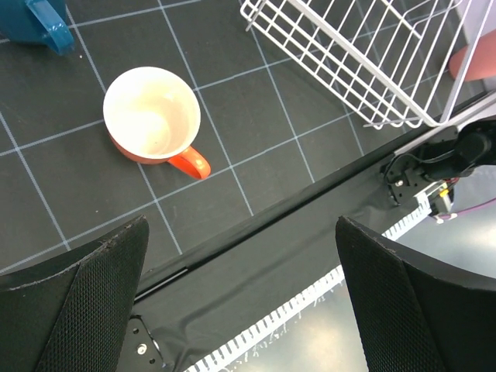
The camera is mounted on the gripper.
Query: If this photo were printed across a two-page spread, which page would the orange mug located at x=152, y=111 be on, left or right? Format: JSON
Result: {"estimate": "left"}
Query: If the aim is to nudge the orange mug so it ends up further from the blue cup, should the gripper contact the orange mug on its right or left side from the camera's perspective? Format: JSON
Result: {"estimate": "left"}
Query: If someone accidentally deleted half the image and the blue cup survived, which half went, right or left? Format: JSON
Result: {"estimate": "right"}
